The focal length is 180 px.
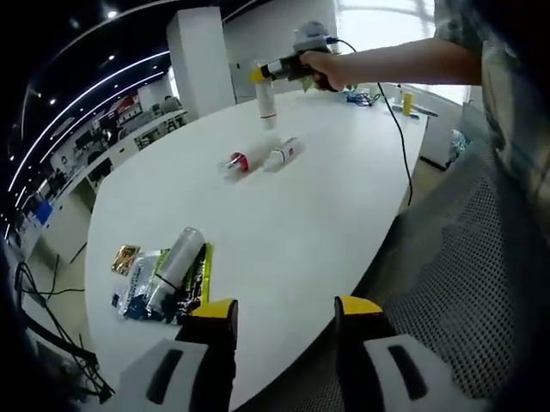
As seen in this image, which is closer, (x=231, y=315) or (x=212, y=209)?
(x=231, y=315)

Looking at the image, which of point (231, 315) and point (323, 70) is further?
point (323, 70)

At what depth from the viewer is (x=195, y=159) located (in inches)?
17.87

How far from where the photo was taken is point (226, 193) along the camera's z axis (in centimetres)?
31.4

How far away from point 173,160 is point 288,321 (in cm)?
55.9

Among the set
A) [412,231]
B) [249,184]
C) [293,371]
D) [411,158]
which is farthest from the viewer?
[411,158]

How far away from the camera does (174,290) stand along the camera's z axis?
0.18m

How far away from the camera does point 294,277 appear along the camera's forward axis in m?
0.19

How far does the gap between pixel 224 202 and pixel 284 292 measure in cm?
18.5

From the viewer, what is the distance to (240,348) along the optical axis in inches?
5.54

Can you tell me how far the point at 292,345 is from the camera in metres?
0.14

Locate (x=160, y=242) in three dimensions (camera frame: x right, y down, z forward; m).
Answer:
(-0.203, 0.042, 0.247)

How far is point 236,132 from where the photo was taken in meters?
0.56

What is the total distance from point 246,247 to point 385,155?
0.37 m

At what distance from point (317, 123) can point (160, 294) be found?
62.7 cm

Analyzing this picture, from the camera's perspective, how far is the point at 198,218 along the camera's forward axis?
27.7 cm

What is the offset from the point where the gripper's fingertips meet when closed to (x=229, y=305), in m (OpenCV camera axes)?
(-0.030, 0.002, -0.028)

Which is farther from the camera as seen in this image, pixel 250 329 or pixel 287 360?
pixel 250 329

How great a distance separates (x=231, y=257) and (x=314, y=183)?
183mm

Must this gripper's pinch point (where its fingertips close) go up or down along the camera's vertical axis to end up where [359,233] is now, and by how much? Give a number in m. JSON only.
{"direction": "up", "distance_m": 0.030}

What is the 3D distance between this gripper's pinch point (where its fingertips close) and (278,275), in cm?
7.4

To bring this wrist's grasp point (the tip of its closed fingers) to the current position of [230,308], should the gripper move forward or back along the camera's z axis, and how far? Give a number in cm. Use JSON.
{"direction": "back", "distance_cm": 3.0}

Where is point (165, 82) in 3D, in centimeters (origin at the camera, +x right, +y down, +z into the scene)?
(-335.3, -381.7, 324.3)

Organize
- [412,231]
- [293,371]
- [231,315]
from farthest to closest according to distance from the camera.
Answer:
[412,231]
[293,371]
[231,315]

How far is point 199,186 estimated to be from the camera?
34.5cm

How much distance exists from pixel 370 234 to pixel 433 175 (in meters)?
2.25

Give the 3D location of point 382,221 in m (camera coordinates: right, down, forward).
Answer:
(0.142, 0.007, 0.233)
